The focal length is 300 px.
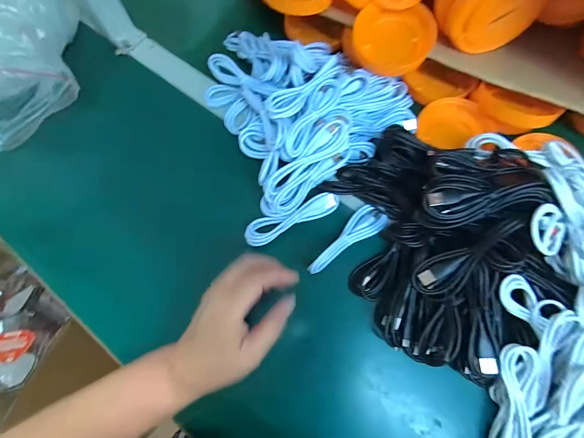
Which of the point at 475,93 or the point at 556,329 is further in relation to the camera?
the point at 475,93

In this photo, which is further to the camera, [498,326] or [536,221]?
[498,326]

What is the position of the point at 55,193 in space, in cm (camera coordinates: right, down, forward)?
(-37.6, -4.1, 48.2)

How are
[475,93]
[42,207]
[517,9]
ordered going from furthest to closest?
1. [42,207]
2. [475,93]
3. [517,9]

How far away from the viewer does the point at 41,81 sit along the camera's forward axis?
1.221 ft

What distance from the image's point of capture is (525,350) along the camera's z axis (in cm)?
27.8

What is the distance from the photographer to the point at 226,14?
0.511 metres

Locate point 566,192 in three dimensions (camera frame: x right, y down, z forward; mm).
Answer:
(239, -23, 264)

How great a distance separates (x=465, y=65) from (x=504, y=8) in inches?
5.35

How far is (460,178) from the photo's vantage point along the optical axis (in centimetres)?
29.9

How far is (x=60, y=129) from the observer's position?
46.0cm

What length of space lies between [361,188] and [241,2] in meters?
0.409

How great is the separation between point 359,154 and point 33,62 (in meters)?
0.376

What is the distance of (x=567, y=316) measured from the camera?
271mm

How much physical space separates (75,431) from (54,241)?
329 mm

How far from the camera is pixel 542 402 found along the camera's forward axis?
27.7cm

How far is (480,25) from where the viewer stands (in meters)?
0.338

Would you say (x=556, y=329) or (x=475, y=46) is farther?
(x=475, y=46)

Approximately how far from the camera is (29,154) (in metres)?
0.445

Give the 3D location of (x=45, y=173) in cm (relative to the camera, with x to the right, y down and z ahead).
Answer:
(-37.7, -7.0, 46.4)

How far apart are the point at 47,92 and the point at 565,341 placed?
2.062 ft

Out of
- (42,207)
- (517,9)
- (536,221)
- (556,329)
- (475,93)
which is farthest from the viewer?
(42,207)

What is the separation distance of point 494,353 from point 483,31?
13.47 inches
